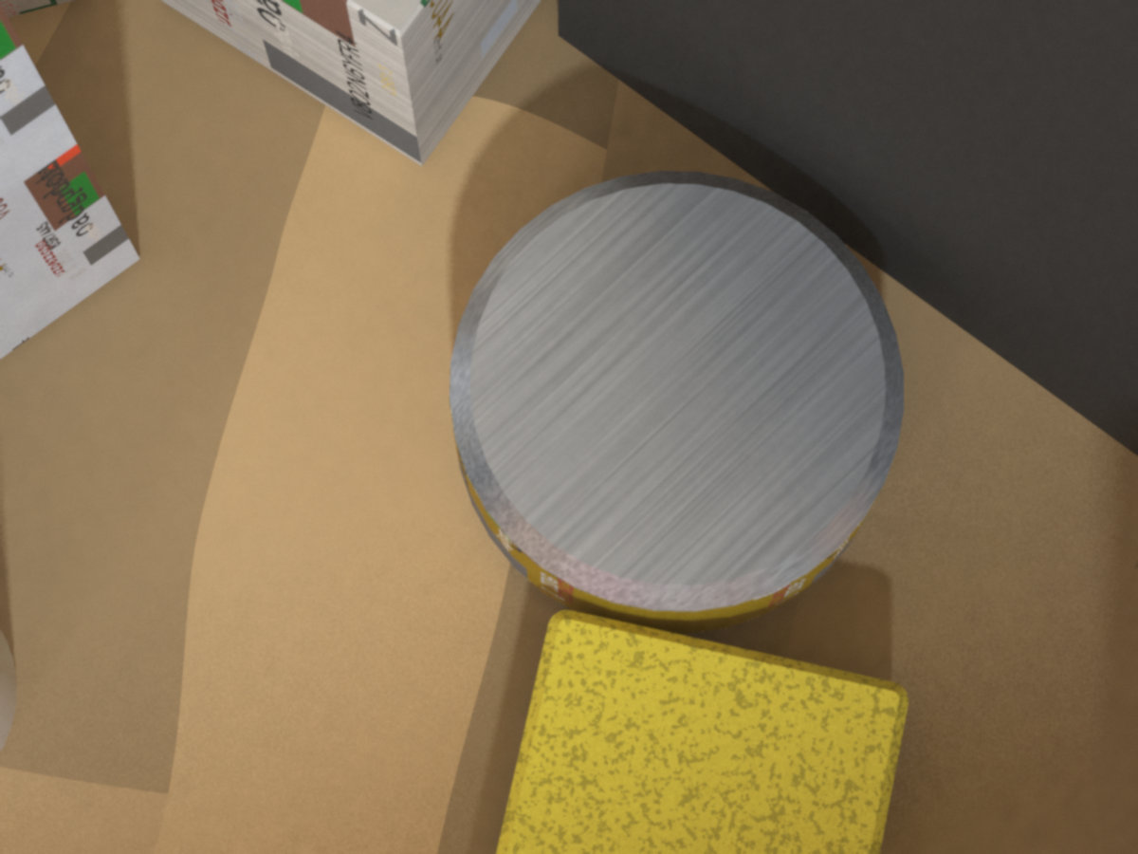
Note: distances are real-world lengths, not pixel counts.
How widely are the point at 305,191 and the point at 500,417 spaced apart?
0.255ft

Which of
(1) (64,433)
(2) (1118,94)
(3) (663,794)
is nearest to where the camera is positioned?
(2) (1118,94)

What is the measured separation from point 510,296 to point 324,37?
0.198 ft

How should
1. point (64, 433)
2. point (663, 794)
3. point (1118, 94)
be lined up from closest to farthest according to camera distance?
point (1118, 94)
point (663, 794)
point (64, 433)

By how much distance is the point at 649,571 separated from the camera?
44.9 cm

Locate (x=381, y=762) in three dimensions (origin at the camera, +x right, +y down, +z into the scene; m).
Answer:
(-0.036, 0.064, 0.476)

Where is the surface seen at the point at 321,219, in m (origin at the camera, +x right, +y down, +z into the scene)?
(-0.050, -0.042, 0.502)

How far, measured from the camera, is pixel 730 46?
45.4 centimetres

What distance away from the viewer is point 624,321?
460 millimetres

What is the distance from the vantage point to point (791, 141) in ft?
1.553

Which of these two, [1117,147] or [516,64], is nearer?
[1117,147]

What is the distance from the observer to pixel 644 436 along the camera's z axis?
45.5 centimetres

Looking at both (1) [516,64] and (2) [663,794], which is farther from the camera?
(1) [516,64]

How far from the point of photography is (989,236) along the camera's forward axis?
447 mm

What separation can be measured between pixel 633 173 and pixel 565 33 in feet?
0.105

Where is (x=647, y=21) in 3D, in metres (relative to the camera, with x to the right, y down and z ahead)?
(0.015, -0.077, 0.471)

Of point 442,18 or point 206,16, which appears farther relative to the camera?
point 206,16

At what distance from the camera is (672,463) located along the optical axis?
1.490 ft

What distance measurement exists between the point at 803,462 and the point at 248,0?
0.138 metres

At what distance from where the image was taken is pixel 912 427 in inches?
19.36

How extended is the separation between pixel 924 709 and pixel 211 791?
138 mm

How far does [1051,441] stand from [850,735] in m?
0.080

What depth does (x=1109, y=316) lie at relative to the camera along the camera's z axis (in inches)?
17.36
